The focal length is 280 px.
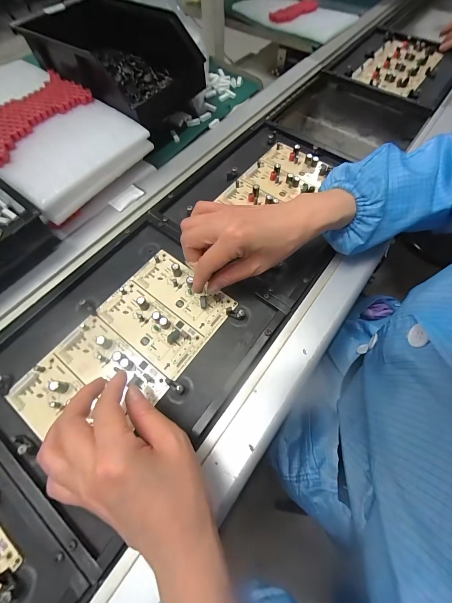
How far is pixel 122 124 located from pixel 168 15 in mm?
188

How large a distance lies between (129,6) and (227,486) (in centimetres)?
65.5

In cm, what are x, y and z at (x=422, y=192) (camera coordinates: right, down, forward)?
(19.9, -11.2, 27.2)

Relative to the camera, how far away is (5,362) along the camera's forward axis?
30.4 centimetres

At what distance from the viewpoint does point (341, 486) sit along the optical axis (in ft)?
1.201

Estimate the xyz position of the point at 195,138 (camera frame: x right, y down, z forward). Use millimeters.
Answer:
(-52, -280, 452)

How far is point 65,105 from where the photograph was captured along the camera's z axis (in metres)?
0.356

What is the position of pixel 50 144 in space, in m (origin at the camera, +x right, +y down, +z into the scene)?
(-0.219, -0.197, 0.333)

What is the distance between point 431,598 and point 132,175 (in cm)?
47.7

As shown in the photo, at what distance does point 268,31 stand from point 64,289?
0.801 metres

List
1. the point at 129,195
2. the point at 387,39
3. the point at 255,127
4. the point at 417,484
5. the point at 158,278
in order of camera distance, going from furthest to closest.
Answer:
the point at 387,39
the point at 255,127
the point at 129,195
the point at 158,278
the point at 417,484

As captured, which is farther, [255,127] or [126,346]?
[255,127]

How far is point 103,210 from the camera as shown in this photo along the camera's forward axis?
0.377 m

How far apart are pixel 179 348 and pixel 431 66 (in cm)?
82.9

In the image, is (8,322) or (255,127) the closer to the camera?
(8,322)

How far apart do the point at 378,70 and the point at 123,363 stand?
753 millimetres

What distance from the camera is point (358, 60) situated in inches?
23.04

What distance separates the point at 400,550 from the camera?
173 mm

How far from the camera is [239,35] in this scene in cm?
70.9

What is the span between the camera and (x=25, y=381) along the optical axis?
29.5 cm

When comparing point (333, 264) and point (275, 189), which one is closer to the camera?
point (333, 264)

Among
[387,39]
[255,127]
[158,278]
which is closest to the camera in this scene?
[158,278]

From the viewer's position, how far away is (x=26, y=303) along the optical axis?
1.075ft
